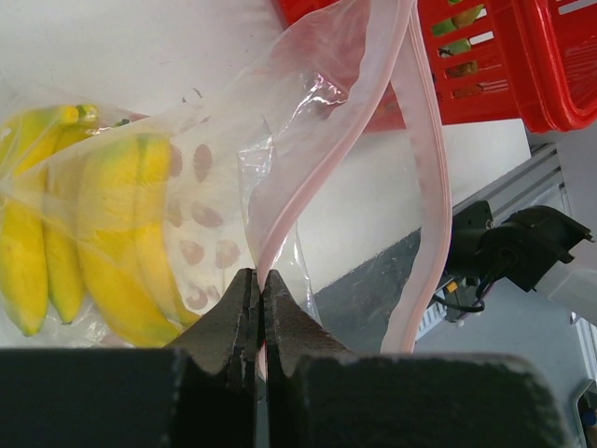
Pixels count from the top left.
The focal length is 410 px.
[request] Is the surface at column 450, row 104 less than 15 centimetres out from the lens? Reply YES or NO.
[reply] NO
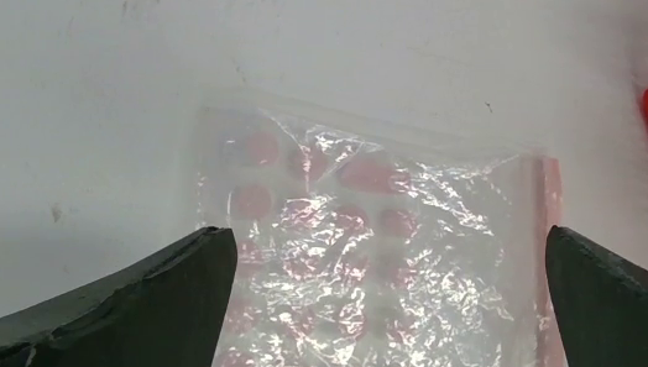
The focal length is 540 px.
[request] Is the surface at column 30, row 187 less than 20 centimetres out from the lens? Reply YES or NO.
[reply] NO
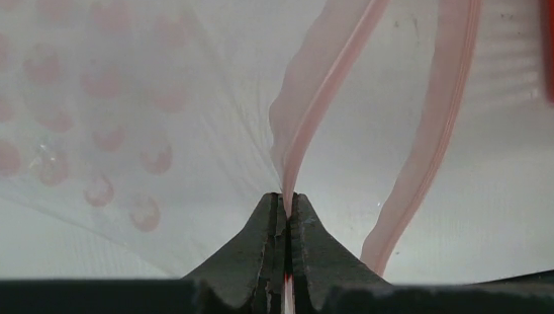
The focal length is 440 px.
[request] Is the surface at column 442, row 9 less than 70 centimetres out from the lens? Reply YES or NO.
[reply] YES
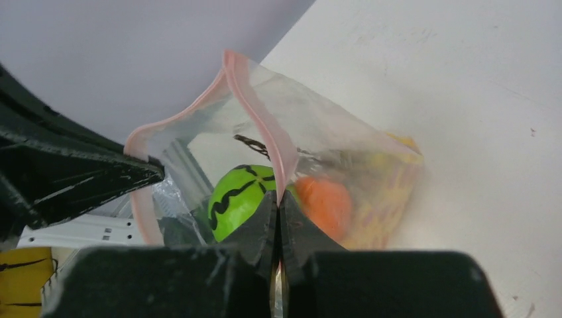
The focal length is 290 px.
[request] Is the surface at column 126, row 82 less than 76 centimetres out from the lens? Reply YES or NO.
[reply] YES
